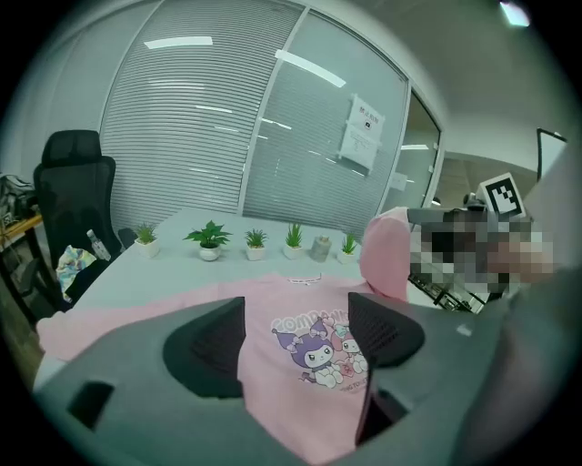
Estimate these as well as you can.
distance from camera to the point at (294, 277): 0.376 metres.
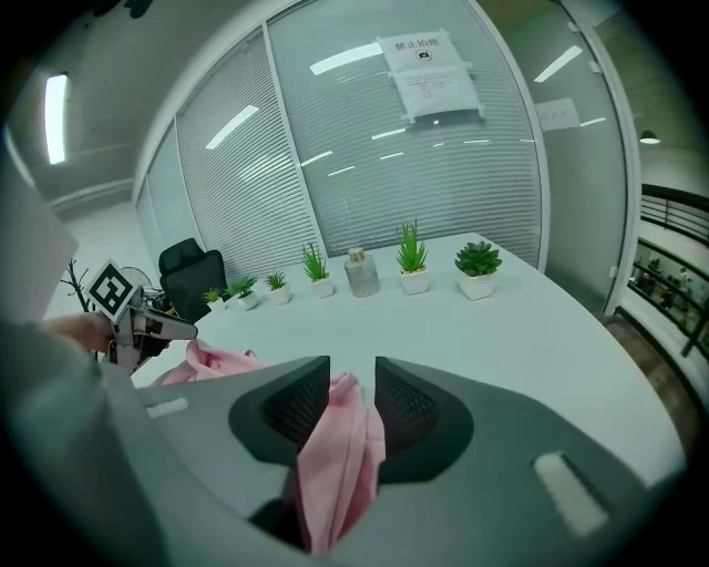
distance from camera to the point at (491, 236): 0.618 metres.
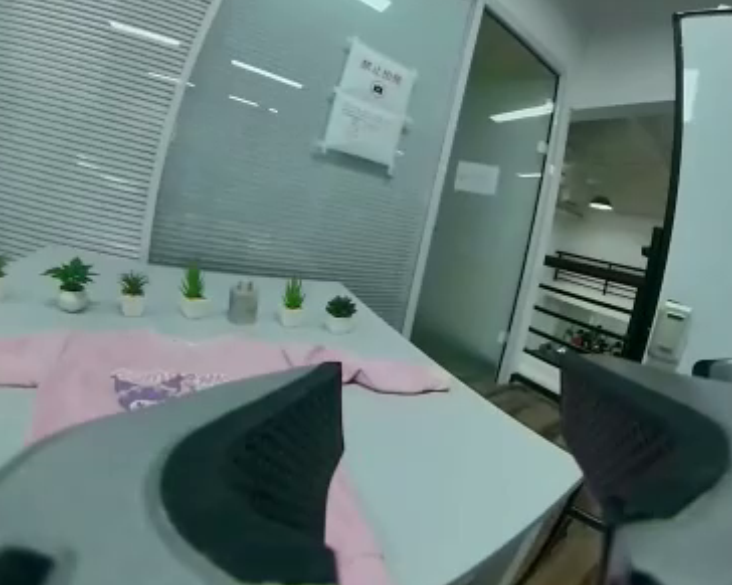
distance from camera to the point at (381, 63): 1.027 metres.
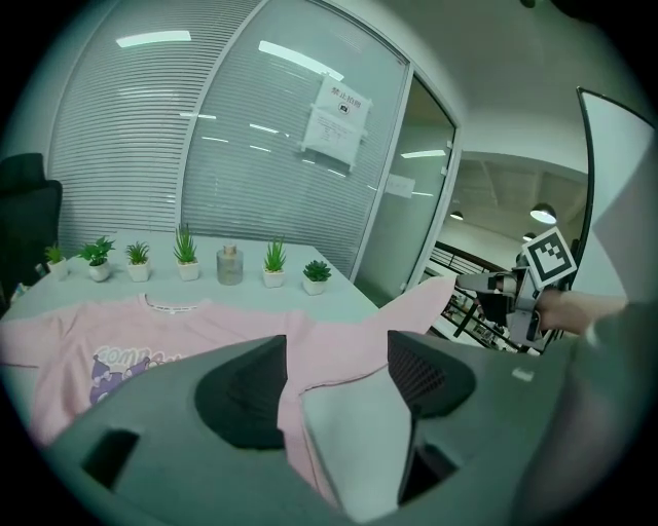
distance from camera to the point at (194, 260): 0.306 metres.
